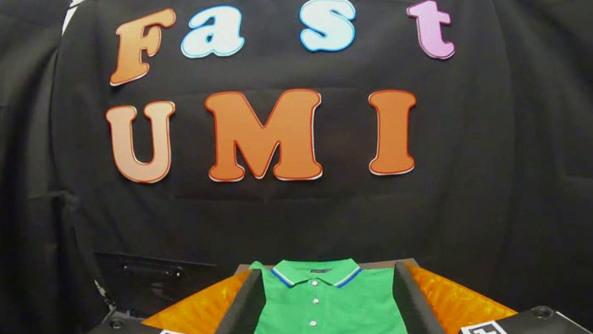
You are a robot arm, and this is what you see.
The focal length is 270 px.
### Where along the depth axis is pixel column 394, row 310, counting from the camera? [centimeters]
~33.3cm

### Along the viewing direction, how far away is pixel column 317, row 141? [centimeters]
~88.3cm

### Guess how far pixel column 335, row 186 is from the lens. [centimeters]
~90.2cm

